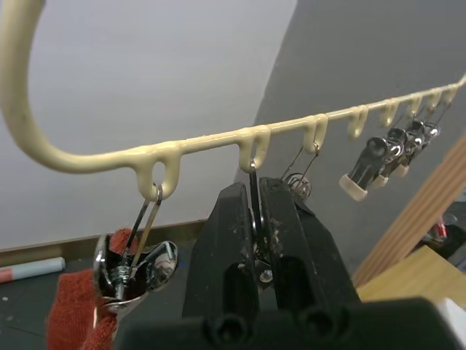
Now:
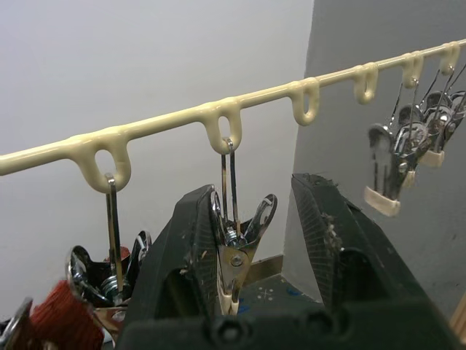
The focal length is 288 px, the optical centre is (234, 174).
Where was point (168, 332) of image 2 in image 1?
on the gripper
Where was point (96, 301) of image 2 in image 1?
on the gripper
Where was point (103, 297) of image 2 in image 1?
on the gripper
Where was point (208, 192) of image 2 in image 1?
on the gripper
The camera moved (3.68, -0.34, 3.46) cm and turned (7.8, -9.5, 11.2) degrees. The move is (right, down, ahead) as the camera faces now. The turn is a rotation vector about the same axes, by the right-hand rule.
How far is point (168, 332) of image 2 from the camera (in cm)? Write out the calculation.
In image 1: it moves with the camera, so can't triangulate
Depth by eye ≈ 5.7 cm
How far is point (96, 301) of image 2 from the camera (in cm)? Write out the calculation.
In image 1: it moves with the camera, so can't triangulate
Depth by eye ≈ 8.5 cm
